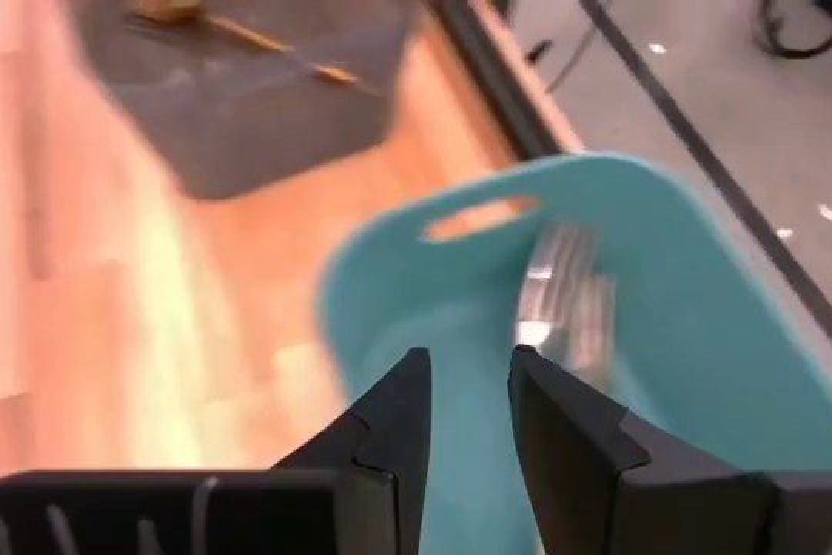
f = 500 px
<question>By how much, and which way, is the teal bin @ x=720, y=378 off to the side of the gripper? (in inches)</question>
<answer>3.8 inches right</answer>
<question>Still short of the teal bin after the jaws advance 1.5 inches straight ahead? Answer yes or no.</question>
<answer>Yes</answer>
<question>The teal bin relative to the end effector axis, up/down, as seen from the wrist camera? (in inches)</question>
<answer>1.7 inches down</answer>
